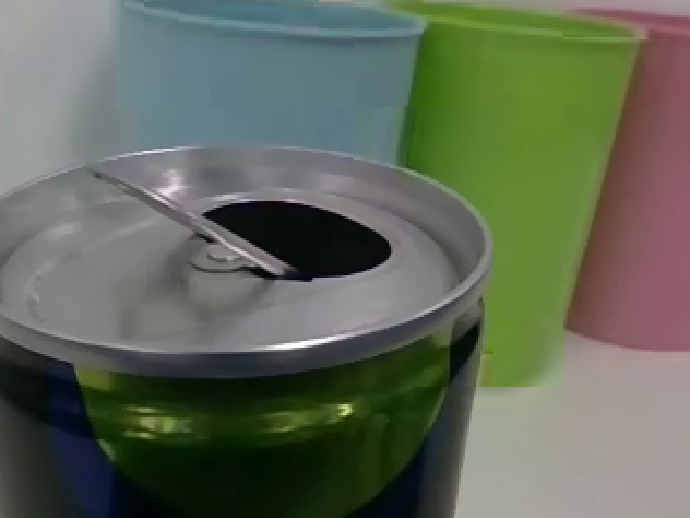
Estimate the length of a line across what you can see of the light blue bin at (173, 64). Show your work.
Actual size ≈ 14.9 cm
Edges: (119, 66), (411, 81)
Apparent size = sqrt((411 - 119)^2 + (81 - 66)^2) = 292 px
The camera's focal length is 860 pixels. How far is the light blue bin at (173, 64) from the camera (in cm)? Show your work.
Depth = focal length * actual size / apparent size = 860 * 14.9 / 292 = 43.9 cm
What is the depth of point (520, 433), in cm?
50.6
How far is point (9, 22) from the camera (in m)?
0.485
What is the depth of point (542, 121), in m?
0.485
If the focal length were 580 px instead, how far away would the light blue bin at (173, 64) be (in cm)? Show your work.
Depth = focal length * actual size / apparent size = 580 * 14.9 / 292 = 29.6 cm
